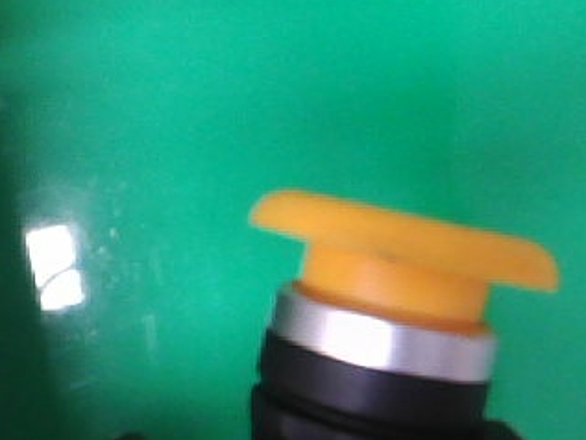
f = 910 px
Input: Is the spot at (315, 93) more remote from the camera than the spot at (450, 374)?
Output: Yes
Input: Depth to the spot at (174, 128), please.
Output: Looks like 19.2 cm.
Input: Taking the spot at (317, 230) as the closer one, how much farther is the spot at (84, 222)?
Output: It's 7.7 cm farther away.
Input: Out of the spot at (183, 132) and the spot at (433, 285), which one is the farther away?
Output: the spot at (183, 132)
Input: Estimate how far the spot at (315, 93) lies from the spot at (450, 374) in the physical scene.
Output: 10.4 cm
